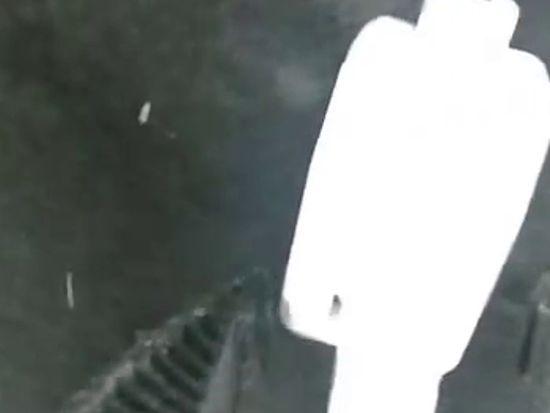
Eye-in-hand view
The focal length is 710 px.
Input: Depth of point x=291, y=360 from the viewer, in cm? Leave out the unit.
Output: 14.2
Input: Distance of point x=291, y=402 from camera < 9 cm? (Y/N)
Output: N
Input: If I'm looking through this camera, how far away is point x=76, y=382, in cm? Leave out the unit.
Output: 15.2
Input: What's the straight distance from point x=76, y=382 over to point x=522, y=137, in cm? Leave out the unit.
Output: 10.6
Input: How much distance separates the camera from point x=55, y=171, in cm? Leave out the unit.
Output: 12.6
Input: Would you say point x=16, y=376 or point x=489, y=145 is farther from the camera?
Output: point x=16, y=376
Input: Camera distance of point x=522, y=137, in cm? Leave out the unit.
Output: 9.1
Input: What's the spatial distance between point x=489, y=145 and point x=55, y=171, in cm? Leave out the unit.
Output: 7.4
